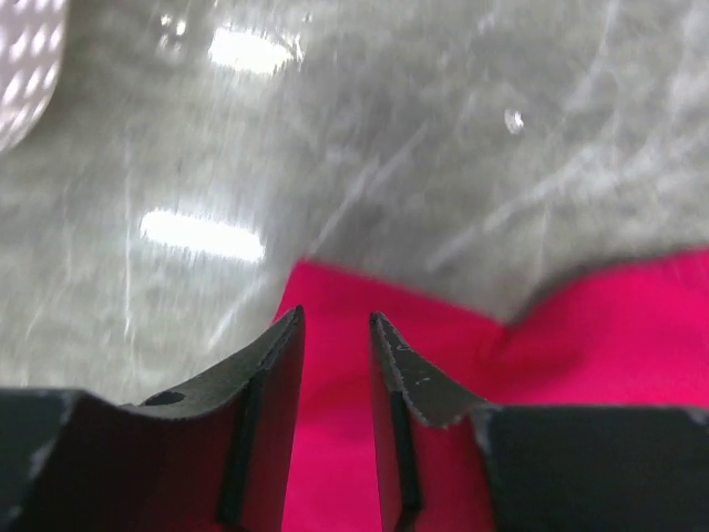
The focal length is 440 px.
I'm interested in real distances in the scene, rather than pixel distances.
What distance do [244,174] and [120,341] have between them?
93 mm

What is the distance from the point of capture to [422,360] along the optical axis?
3.91 inches

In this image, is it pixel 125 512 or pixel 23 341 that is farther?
pixel 23 341

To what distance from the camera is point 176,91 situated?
0.15 meters

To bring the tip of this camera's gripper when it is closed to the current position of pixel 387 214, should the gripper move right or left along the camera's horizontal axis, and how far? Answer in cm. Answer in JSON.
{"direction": "right", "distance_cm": 2.0}

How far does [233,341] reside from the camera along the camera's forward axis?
0.628 feet

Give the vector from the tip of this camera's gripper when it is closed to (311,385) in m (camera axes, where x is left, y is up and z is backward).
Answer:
(0.012, -0.034, -0.044)

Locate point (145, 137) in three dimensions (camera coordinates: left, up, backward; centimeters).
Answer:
(7.6, 4.8, -15.7)

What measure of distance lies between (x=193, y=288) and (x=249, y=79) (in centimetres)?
8.6

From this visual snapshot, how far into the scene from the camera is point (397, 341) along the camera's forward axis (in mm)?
113

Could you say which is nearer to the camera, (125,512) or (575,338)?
(125,512)

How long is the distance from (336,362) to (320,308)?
26 millimetres

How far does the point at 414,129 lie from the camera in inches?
6.44

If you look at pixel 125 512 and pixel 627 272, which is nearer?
pixel 125 512

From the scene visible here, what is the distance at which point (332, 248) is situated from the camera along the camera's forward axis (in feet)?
0.59

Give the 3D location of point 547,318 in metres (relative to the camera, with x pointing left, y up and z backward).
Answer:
(-0.083, -0.021, -0.183)

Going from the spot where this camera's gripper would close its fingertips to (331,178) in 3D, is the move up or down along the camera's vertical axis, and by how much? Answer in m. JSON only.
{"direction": "up", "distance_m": 0.052}

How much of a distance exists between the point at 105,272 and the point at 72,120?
0.06 meters

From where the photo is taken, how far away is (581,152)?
0.17m

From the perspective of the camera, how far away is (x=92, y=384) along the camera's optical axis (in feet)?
0.64

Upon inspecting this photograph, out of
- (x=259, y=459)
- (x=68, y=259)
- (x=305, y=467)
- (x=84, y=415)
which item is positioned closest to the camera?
(x=84, y=415)

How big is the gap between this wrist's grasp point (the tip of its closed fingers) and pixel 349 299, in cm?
3.7

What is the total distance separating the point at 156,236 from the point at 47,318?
62mm

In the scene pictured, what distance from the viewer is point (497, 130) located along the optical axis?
0.17 metres

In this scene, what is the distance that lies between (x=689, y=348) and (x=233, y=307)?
0.20 meters

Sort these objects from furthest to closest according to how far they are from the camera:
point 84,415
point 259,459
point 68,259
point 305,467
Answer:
point 305,467 > point 68,259 > point 259,459 > point 84,415

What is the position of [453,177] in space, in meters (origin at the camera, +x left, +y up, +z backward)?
(-0.040, 0.036, -0.172)
